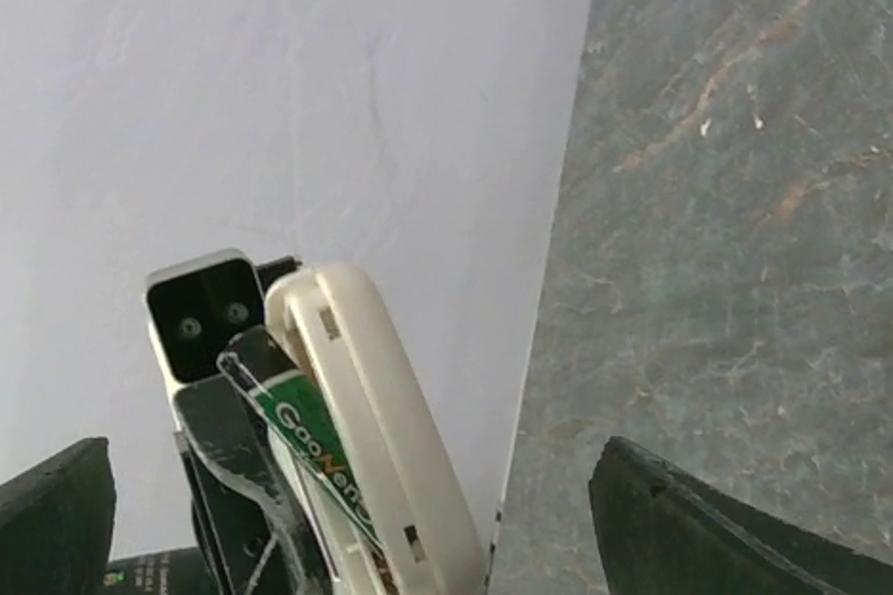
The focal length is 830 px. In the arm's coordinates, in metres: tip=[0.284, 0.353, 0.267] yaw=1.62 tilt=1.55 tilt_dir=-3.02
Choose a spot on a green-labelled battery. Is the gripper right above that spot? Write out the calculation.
Green-labelled battery: pixel (316, 458)
Where the gripper would land: right of the image
Error right in the image ≈ 0.014 m (as if seen from straight overhead; perspective puts the point's pixel left of the landing spot)
Error up in the image ≈ -0.010 m
Image right, in the arm's axes = (cos(yaw), sin(yaw)) = (cos(1.62), sin(1.62)) = (-0.049, 0.999)
Image up, in the arm's axes = (-sin(yaw), cos(yaw)) = (-0.999, -0.049)
Move = error right · image right + error up · image up = 0.014 · (-0.049, 0.999) + (-0.010) · (-0.999, -0.049) = (0.009, 0.014) m
Goal = tip + move = (0.284, 0.353) + (0.009, 0.014) = (0.293, 0.367) m
Distance to move = √(0.009² + 0.014²) = 0.017 m
Lined up (within 0.02 m)? 0.017 < 0.02, so yes
